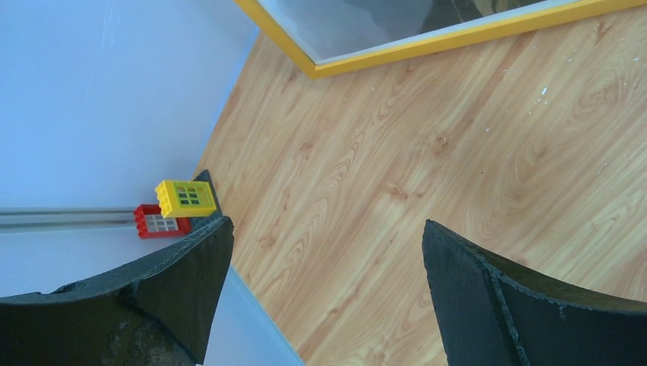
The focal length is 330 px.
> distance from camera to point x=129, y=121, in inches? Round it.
The camera is 23 inches from point x=129, y=121.
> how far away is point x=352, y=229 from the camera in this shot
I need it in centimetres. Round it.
Point x=352, y=229 sits about 50 centimetres away.
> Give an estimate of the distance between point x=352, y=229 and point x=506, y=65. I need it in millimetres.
Roughly 296 millimetres.
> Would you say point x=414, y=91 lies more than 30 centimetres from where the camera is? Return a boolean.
true
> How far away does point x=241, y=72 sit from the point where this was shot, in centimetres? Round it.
The depth is 66 centimetres.
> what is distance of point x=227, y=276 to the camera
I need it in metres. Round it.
It's 0.68 metres away.
